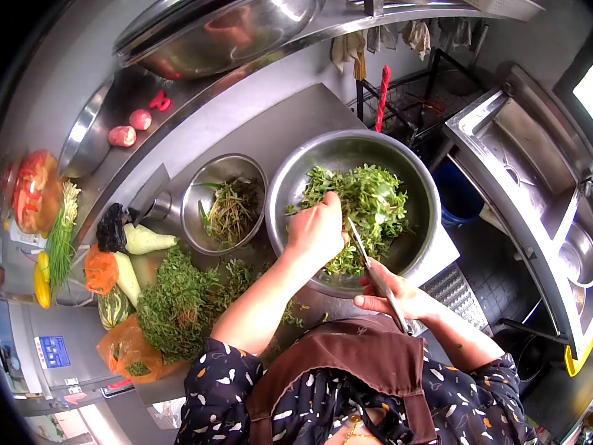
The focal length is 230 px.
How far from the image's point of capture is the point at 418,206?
1.619ft

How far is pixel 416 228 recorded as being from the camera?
1.641 ft

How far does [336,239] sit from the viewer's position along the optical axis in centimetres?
32.2

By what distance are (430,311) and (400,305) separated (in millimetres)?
50

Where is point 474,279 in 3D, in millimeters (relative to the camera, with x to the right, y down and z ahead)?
(1151, 362, 1115)

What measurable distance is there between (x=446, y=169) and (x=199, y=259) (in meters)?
1.084

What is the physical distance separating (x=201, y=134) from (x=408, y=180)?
0.663 m

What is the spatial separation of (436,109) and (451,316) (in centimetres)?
98.1

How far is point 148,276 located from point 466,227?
162.0cm

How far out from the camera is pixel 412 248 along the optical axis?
0.466 metres

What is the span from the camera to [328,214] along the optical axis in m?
0.320

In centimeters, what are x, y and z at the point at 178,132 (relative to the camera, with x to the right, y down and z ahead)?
(-38.7, -29.0, 62.2)

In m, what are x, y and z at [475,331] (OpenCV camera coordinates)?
(0.282, 0.173, 0.247)

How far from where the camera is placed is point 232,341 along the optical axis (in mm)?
272

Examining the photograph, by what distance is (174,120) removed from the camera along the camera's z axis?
0.305m

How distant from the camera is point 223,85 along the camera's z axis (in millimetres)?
304

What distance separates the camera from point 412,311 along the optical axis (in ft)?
0.898

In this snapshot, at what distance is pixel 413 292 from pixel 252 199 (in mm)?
497
